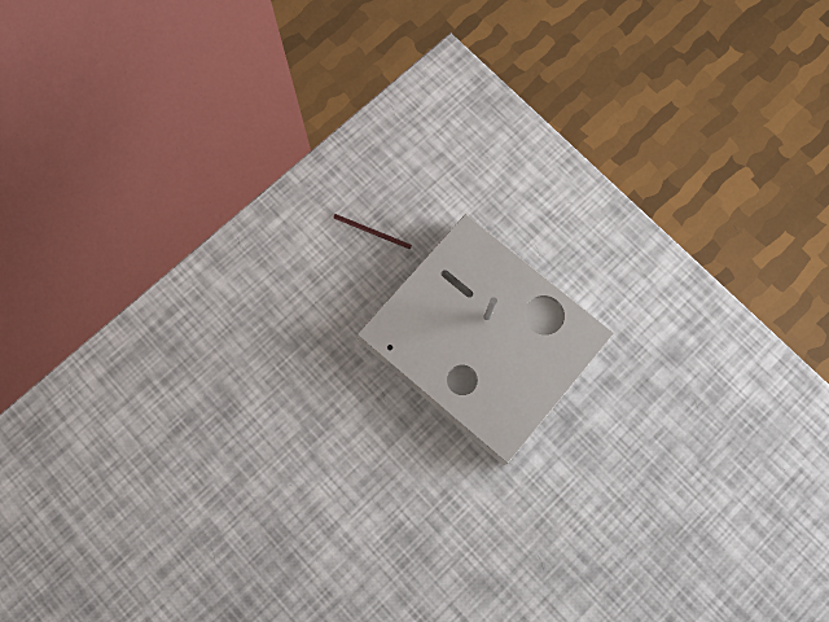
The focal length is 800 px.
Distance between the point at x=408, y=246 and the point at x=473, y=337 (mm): 90mm
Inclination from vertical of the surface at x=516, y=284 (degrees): 90°
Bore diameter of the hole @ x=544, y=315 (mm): 29mm
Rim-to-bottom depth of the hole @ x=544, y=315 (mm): 5mm
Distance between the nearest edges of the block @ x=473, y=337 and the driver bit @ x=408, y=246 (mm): 18mm
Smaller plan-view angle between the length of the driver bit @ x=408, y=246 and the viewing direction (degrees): 69°
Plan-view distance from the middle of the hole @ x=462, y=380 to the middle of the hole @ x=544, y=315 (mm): 76mm
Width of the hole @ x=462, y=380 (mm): 22mm
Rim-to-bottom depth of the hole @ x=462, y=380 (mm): 9mm
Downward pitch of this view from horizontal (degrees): 76°
